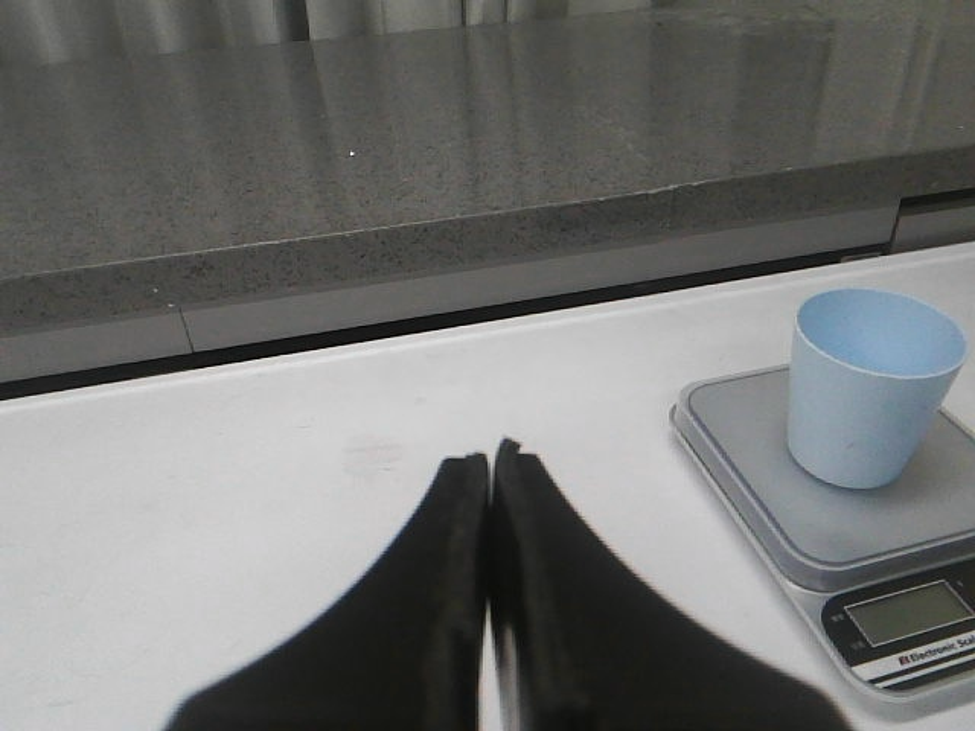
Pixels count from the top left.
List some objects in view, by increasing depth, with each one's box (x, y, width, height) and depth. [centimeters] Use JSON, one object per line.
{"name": "gray digital scale", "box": [672, 367, 303, 334], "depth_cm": 35.6}
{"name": "blue plastic cup", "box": [788, 289, 179, 200], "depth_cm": 38.1}

